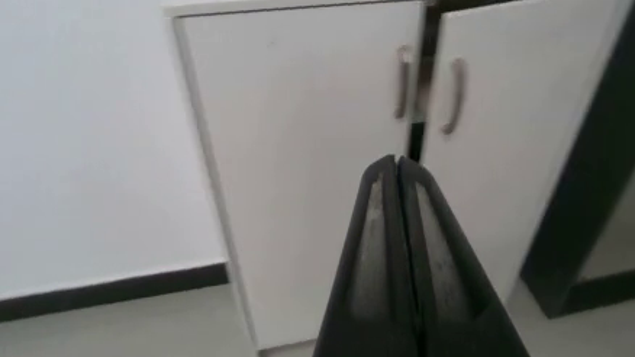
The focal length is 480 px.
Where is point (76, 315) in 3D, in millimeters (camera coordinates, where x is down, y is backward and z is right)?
(317, -1135, -555)

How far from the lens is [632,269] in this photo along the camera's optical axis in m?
1.01

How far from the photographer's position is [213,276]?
1.16 metres

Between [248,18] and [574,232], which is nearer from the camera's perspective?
[248,18]

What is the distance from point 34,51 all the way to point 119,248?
45.2 centimetres

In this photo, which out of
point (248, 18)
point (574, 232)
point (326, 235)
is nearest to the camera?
point (248, 18)

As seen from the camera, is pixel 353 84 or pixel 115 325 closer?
pixel 353 84

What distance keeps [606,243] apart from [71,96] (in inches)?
40.04

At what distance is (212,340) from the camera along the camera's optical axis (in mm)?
1083

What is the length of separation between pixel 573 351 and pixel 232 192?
0.92m

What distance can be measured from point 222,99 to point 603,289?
997 mm

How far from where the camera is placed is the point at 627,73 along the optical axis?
2.457ft

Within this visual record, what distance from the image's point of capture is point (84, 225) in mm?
1000

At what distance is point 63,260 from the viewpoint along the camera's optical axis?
41.40 inches

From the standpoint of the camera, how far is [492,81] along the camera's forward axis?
59.1cm

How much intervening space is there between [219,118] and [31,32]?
408 millimetres

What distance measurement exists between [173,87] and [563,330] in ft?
3.34

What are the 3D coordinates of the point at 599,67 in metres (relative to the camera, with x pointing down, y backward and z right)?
(-0.150, -0.612, 0.379)

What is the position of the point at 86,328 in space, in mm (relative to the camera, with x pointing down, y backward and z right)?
(341, -1110, -521)

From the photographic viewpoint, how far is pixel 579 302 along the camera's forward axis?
1.05 metres

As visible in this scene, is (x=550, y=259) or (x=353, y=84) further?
(x=550, y=259)

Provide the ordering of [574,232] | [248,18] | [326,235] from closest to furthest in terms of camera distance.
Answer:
[248,18]
[326,235]
[574,232]

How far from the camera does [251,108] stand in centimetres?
54.3
